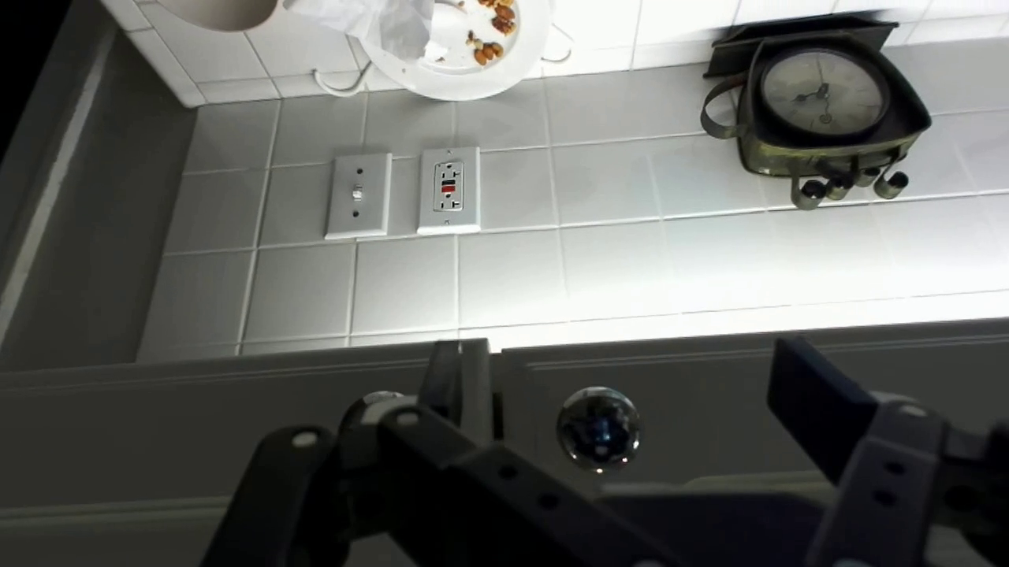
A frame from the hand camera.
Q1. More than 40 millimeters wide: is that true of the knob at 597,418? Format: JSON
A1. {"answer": false}

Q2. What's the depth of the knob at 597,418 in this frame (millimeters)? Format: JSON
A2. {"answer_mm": 208}

